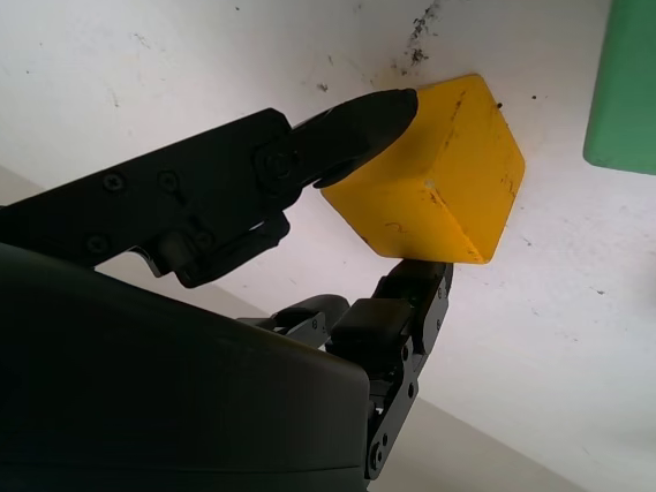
If I'm looking through this camera, how far away is the spot at pixel (47, 126)? Answer in cm. Reply in plain English.
40.8cm, roughly.
If I'm looking through this camera, how far away is the spot at pixel (436, 143)? Answer in cm. Reply in plain English.
13.7cm, roughly.
If I'm looking through this camera, how far away is the spot at pixel (651, 21)? Answer in cm. Reply in plain English.
6.4cm, roughly.
If I'm looking through this camera, how far away is the spot at pixel (618, 454)? Answer in cm. Reply in plain English.
44.5cm, roughly.
If I'm looking through this camera, how far away is the spot at pixel (434, 110)? Answer in cm. Reply in plain English.
14.9cm, roughly.
If I'm looking through this camera, how far away is the spot at pixel (378, 62)? Answer in cm. Reply in plain English.
16.6cm, roughly.
Depth of the spot at pixel (494, 246) from the viewer? Answer in cm. Reply in plain English.
About 15.9cm.
